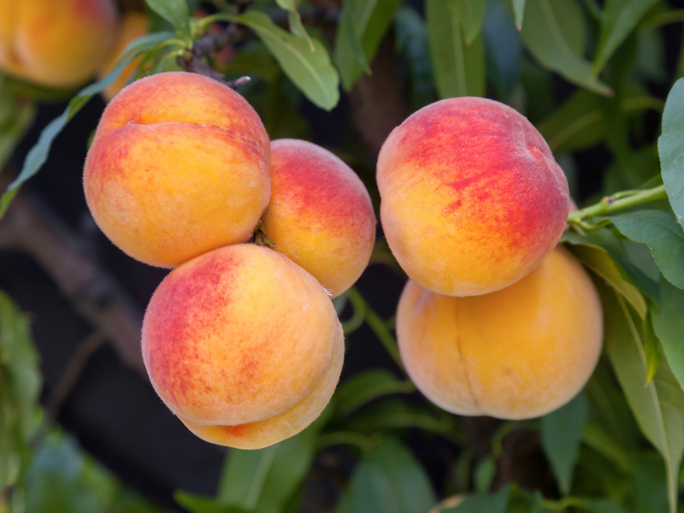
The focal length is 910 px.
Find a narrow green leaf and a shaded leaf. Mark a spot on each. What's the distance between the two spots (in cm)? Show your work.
Narrow green leaf: pixel (296, 58), depth ~ 36.3 cm
Shaded leaf: pixel (564, 439), depth ~ 43.2 cm
Offset in the image plane ~ 20.8 cm
Depth offset = 43.2 - 36.3 = 6.9 cm
Distance = sqrt(offset in the image plane**2 + depth offset**2) = sqrt(20.8**2 + 6.9**2) = 21.9 cm
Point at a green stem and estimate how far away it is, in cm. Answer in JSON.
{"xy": [616, 204], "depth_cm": 34.0}
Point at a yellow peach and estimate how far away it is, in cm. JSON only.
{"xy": [504, 342], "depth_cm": 32.2}
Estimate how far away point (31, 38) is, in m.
0.505
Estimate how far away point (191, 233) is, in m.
0.282
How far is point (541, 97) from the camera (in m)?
0.554
